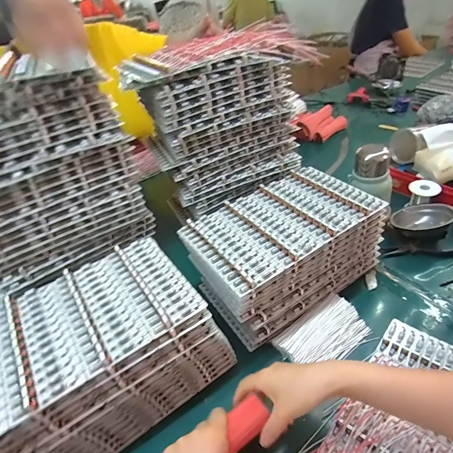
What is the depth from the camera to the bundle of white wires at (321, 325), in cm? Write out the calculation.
Opposite edges: (285, 358), (353, 306)
True size across the view: about 14.3 cm
Size in pixels = sqrt((353 - 285)^2 + (358 - 306)^2) = 86 px
Focal length: about 310 px
Distance from the camera = focal length * true size / size in pixels = 310 * 14.3 / 86 = 51.5 cm
